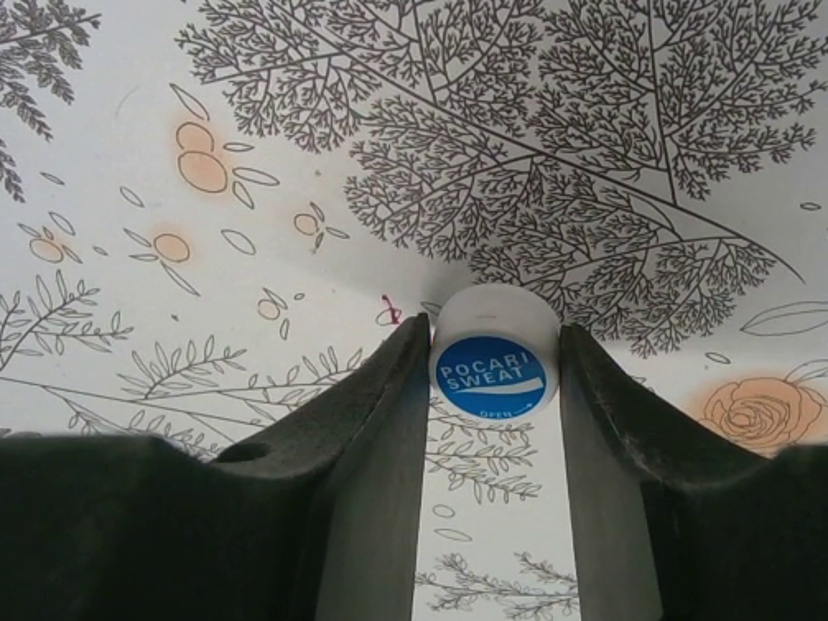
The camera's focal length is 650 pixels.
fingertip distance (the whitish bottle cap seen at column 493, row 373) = 0.014 metres
